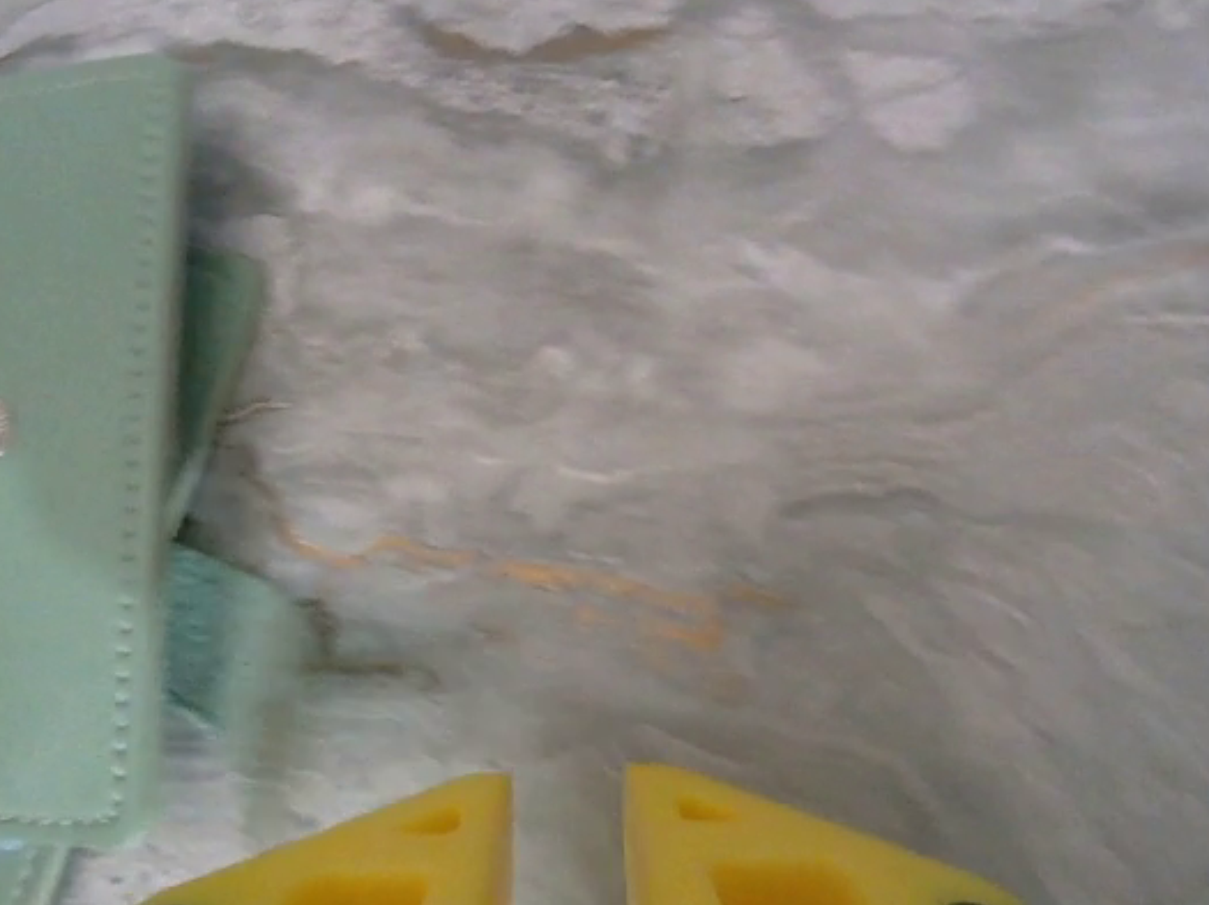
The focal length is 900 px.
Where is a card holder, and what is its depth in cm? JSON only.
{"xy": [19, 381], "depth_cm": 12.4}
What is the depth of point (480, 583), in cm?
11.8
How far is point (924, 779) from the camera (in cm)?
10.1
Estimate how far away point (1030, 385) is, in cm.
10.3
